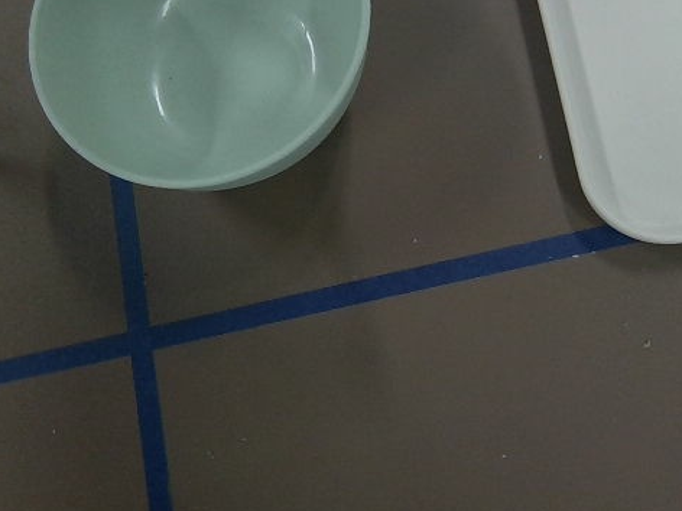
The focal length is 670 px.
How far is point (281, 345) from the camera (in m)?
0.29
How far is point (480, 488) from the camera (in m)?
0.27
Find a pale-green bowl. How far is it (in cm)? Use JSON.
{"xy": [201, 23], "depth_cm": 30.6}
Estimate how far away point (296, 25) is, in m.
0.30
